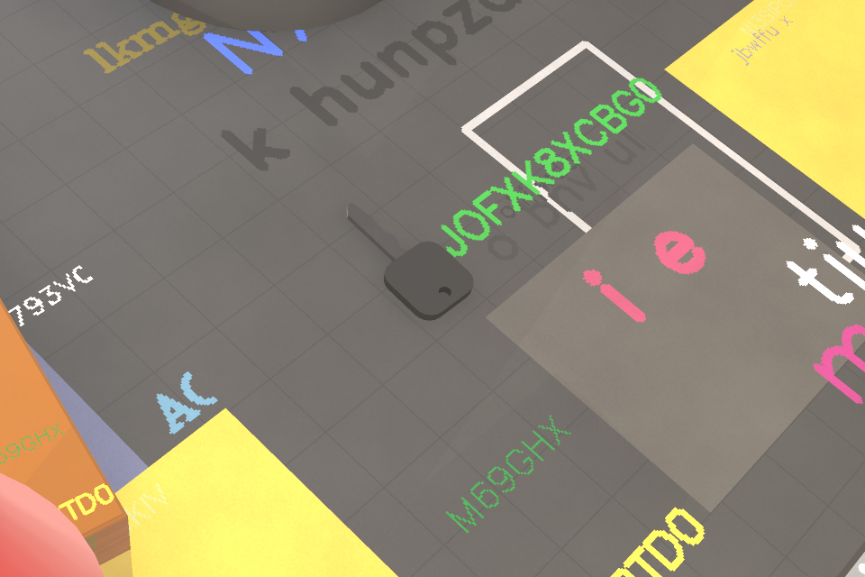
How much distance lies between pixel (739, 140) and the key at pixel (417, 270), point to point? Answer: approx. 138 mm
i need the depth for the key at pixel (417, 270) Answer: approx. 393 mm
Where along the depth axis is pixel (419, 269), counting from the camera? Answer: approx. 394 mm
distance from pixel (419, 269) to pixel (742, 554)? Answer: approx. 128 mm
